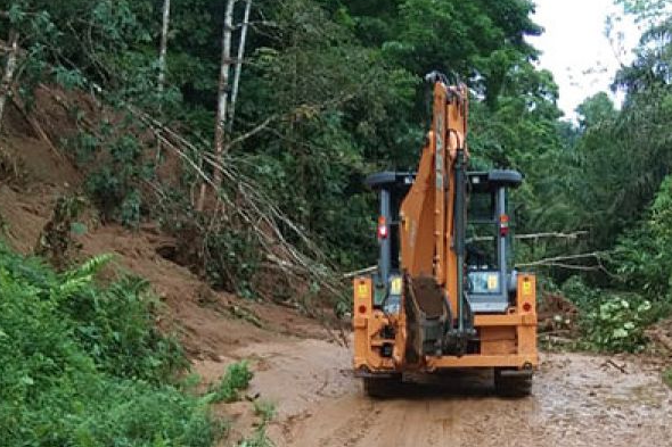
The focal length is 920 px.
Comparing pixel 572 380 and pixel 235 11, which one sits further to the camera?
pixel 235 11

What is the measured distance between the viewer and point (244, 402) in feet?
33.3

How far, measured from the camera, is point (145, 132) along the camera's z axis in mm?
17000

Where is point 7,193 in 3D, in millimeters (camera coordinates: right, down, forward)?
(-5009, -429, 14774)

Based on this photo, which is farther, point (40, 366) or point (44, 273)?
point (44, 273)

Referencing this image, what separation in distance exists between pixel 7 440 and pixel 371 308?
201 inches

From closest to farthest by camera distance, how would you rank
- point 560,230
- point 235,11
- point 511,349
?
point 511,349
point 235,11
point 560,230

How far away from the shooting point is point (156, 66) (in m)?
17.6

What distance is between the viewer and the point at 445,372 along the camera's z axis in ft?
38.4

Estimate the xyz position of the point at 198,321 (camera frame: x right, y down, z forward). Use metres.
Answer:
(-2.05, 1.49, 14.04)

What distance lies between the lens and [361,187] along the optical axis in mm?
23074

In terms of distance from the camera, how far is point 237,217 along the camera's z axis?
16.5 meters

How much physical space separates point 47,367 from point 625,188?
19.0 metres

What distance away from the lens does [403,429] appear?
915 centimetres

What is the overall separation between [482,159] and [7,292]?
14164 mm

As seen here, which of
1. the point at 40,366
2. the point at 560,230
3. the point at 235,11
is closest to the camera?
the point at 40,366

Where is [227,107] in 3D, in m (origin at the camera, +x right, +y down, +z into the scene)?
(-2.23, -2.41, 19.73)

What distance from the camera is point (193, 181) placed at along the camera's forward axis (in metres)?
16.7

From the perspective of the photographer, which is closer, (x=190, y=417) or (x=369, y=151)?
(x=190, y=417)

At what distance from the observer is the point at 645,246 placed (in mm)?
23152

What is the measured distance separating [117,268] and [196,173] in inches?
115

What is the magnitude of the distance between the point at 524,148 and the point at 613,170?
10.9 feet

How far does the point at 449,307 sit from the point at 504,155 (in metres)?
13.2
